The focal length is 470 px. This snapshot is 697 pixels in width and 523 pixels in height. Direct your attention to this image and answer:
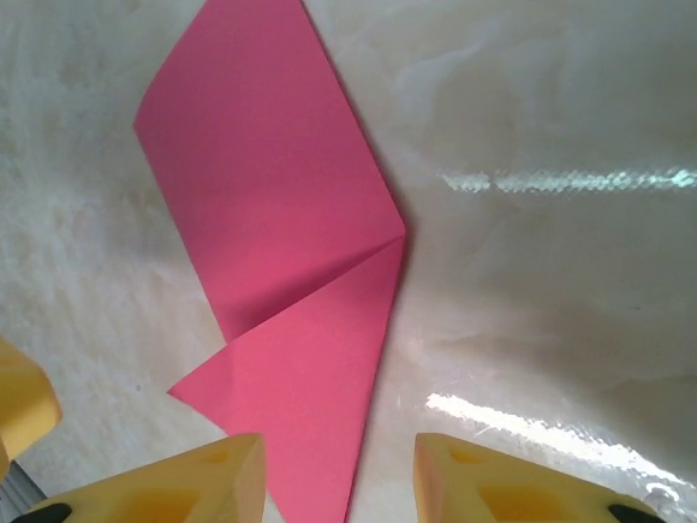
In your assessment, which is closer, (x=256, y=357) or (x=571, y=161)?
(x=571, y=161)

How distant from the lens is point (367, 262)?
0.130 m

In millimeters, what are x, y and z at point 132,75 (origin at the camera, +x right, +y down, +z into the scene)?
(-87, -75, 189)

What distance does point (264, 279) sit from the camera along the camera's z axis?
0.160 meters

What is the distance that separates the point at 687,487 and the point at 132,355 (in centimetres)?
22.9

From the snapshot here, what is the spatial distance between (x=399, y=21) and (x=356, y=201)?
4.5cm

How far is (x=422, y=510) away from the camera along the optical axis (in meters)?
0.085

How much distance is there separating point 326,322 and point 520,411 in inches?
2.34

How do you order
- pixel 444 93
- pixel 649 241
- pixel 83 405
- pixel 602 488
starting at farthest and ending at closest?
pixel 83 405, pixel 444 93, pixel 649 241, pixel 602 488

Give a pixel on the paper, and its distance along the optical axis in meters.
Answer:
(279, 188), 0.148 meters

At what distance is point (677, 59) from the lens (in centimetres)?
8.2

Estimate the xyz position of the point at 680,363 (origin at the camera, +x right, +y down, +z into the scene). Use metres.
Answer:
(0.063, 0.019, 0.089)

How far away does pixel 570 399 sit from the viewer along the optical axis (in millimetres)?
103

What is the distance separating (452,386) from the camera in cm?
12.1

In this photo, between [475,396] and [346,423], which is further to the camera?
[346,423]

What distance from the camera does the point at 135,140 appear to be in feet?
0.646

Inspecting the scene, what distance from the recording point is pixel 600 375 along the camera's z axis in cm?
9.8

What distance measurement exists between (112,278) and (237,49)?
143mm
